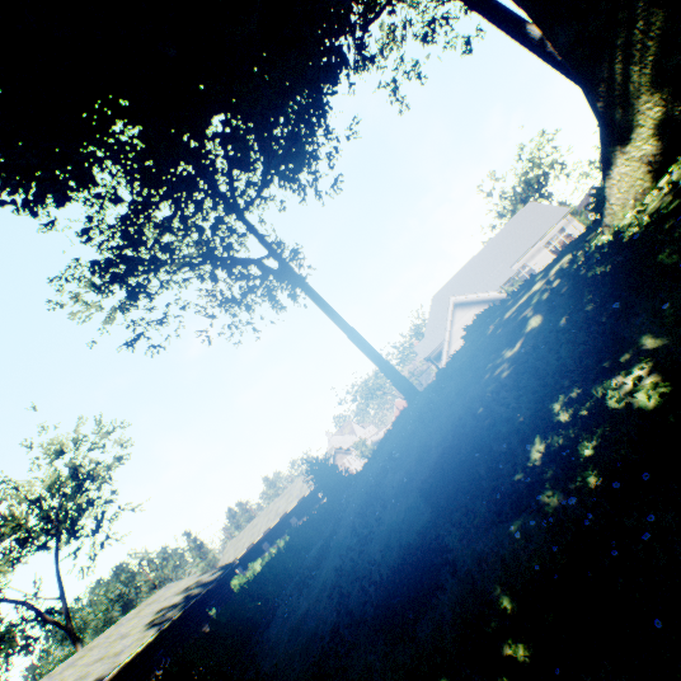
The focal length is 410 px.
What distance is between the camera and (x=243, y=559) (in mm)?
49966

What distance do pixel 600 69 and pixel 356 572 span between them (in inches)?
411

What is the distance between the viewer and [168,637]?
23064 millimetres

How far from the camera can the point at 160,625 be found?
2212 cm

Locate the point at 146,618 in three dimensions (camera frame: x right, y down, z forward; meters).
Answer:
(-12.00, 17.26, 24.65)

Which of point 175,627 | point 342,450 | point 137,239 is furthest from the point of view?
point 342,450

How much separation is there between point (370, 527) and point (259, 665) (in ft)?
15.3

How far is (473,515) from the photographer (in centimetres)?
579

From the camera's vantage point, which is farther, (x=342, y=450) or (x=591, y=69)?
(x=342, y=450)

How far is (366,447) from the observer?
75.0 m

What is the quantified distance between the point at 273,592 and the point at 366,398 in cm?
4552

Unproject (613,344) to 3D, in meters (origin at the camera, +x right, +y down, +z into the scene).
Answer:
(3.53, 0.07, 5.29)

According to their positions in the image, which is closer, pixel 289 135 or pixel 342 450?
pixel 289 135

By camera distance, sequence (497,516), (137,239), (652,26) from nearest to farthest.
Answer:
(497,516)
(652,26)
(137,239)

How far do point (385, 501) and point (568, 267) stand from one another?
6.28m

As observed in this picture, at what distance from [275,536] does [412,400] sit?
4200 centimetres

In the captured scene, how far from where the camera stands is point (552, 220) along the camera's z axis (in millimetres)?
43252

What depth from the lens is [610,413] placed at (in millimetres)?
4674

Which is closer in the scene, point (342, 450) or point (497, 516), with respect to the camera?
point (497, 516)

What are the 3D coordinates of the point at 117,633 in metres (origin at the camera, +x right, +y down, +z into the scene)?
(-13.51, 17.81, 24.07)

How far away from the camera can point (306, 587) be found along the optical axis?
10.6m

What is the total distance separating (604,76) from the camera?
734 centimetres

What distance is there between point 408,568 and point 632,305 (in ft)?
16.5
